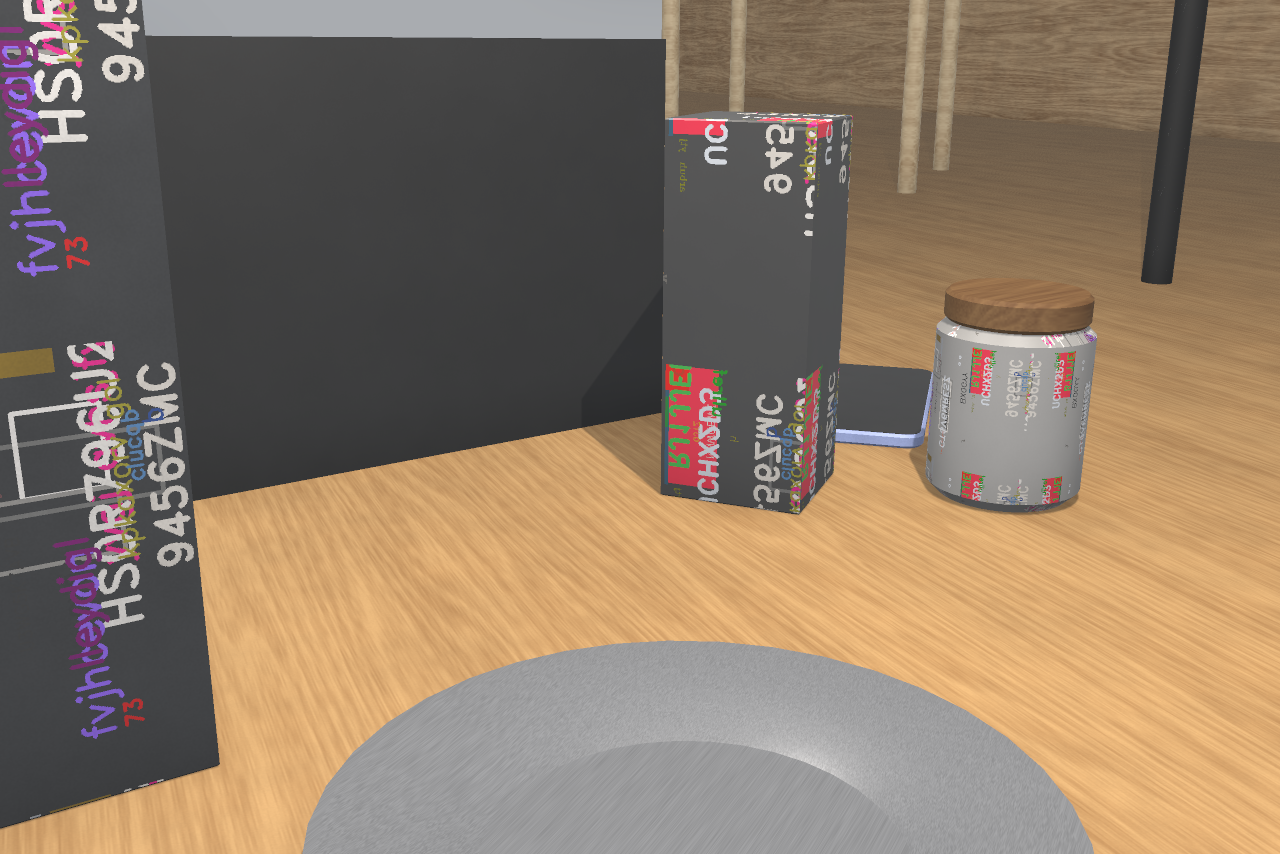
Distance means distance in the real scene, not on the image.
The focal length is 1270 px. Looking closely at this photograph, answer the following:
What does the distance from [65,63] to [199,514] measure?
1.054 ft

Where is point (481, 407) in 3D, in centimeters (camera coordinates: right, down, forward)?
(-8.8, -1.1, 71.0)

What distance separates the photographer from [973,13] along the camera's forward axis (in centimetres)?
380.7

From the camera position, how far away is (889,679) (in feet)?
1.389

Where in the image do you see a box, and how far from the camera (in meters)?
[752, 305], 0.597 meters

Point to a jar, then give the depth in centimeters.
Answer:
(1011,393), 60.0 centimeters

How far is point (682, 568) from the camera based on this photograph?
0.554m

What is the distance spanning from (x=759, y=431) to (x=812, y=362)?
42mm

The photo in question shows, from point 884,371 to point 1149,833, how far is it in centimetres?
50.6

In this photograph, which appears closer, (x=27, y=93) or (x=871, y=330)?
(x=27, y=93)

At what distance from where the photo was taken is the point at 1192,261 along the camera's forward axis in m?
1.336

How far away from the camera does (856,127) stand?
131.29 inches

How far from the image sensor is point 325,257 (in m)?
0.638

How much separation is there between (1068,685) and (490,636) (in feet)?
0.702

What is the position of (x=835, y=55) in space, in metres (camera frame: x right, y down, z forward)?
(0.689, -1.308, 4.486)

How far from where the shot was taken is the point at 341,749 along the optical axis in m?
0.412

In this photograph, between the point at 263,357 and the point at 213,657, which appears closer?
the point at 213,657

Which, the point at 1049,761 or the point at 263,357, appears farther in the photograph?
the point at 263,357

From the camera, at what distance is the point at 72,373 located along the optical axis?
348mm
